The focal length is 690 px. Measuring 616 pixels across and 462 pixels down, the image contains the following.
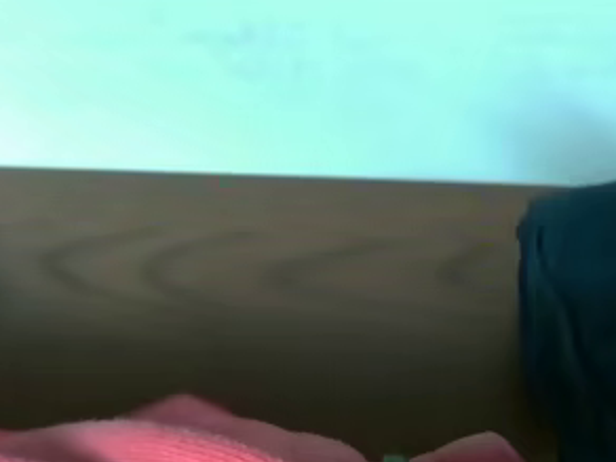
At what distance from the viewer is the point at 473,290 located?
0.507 meters

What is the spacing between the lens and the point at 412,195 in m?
0.576

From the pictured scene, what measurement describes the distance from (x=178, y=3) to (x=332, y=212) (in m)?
0.201

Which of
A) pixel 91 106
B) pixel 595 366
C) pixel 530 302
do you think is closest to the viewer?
pixel 595 366

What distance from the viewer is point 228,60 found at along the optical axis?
0.518m

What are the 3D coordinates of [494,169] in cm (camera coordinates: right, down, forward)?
(15.3, -5.0, 55.0)

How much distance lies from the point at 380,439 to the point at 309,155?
0.247 metres

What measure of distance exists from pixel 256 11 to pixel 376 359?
0.256 metres

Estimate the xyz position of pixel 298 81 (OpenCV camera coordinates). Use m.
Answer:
(-0.006, -0.111, 0.521)

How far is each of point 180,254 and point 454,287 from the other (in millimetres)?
227

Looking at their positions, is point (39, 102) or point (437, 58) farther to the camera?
point (39, 102)

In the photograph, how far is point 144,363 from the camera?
1.690 feet

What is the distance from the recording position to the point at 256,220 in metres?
0.587

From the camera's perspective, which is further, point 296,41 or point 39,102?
point 39,102

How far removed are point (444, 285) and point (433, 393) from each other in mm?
90

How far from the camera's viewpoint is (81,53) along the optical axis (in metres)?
0.542

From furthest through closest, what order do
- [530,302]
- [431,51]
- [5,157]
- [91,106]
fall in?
[5,157] > [91,106] > [431,51] > [530,302]

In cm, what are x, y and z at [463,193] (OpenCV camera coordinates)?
(13.1, -3.2, 56.8)

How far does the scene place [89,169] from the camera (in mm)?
656

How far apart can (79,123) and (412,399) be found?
368mm

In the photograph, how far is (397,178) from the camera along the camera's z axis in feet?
1.901

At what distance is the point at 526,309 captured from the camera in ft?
1.367

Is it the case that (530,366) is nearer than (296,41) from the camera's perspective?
Yes
